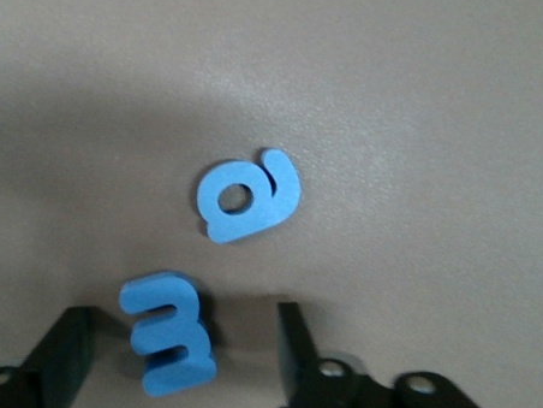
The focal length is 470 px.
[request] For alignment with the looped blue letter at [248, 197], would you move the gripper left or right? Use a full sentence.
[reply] With respect to the fingers, the looped blue letter at [248, 197] is located on the right.
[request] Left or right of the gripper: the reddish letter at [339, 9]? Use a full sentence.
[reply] The camera can't see the reddish letter from here.
